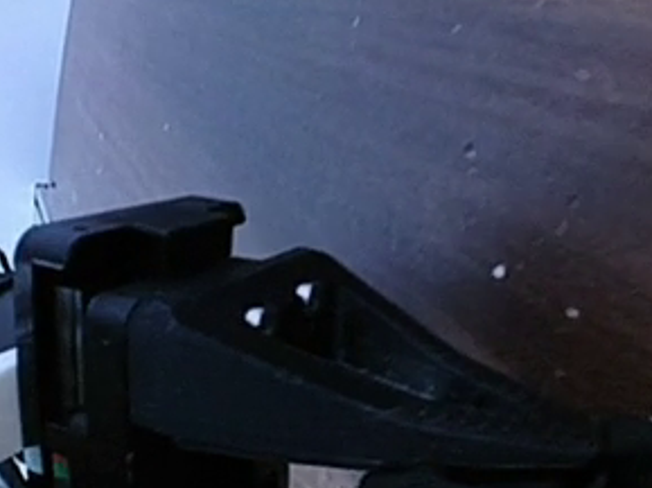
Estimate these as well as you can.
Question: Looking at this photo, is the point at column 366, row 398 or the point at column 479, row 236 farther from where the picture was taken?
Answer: The point at column 479, row 236.

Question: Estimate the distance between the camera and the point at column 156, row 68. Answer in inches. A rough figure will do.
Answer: 15 inches.

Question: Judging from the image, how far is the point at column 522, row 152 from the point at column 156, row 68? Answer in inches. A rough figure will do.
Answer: 10 inches.

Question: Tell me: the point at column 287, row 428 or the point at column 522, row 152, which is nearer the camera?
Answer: The point at column 287, row 428.

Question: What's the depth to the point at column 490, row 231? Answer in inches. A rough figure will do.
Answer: 6 inches.

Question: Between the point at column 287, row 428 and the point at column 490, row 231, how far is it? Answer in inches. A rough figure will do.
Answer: 3 inches.

